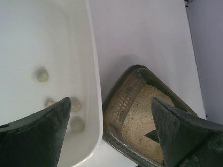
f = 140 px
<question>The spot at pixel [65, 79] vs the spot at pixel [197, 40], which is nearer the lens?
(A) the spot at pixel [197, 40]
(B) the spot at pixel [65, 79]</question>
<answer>B</answer>
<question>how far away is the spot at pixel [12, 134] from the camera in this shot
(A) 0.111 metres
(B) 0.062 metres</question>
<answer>B</answer>
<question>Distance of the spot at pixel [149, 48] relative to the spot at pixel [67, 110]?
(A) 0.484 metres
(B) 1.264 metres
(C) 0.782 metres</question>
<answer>A</answer>
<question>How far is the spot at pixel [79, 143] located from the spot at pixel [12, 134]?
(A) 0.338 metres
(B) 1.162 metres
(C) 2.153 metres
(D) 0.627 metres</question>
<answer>A</answer>
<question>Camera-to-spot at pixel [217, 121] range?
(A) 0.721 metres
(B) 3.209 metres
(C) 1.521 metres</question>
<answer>A</answer>
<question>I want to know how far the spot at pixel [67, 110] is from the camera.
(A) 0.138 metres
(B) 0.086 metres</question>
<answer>A</answer>
